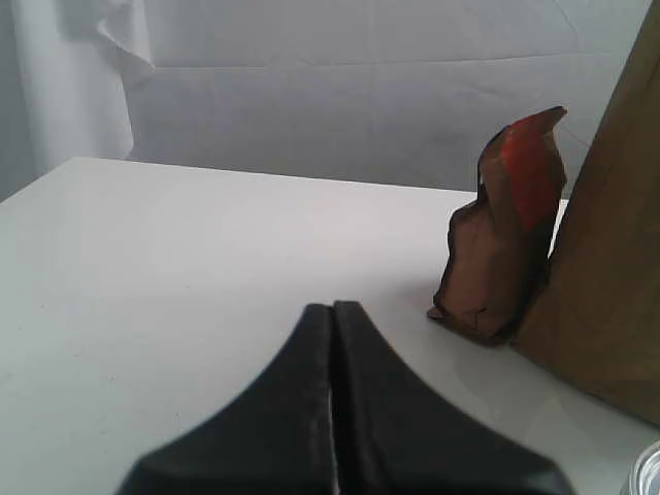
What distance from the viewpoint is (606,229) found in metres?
0.310

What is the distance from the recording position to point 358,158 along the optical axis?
0.906 meters

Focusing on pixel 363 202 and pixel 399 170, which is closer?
pixel 363 202

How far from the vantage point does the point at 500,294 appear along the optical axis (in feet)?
1.248

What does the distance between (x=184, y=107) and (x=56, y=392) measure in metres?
0.650

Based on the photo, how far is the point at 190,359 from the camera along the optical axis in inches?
14.86

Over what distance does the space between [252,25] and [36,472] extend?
70.4 centimetres

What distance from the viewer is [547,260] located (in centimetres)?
37.9

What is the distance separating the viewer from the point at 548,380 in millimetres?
373

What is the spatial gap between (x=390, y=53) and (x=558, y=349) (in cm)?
58.2

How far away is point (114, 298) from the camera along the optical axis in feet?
1.435

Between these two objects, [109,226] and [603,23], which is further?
[603,23]

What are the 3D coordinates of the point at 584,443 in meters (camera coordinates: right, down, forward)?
(0.163, 0.140, 0.327)

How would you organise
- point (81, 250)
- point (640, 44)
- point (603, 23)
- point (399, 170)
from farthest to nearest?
point (399, 170) → point (603, 23) → point (81, 250) → point (640, 44)

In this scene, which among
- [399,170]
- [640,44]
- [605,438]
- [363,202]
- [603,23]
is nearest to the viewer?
[640,44]

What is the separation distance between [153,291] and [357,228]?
0.221 m

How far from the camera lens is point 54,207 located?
0.573m

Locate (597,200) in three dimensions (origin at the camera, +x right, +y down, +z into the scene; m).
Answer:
(0.165, -0.015, 0.314)

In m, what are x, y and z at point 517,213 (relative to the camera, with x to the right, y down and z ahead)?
(0.129, -0.007, 0.348)

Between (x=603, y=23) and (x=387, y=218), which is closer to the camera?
(x=387, y=218)

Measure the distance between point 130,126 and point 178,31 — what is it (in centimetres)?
20.4

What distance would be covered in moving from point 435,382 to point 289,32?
632 mm

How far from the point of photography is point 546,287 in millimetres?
367
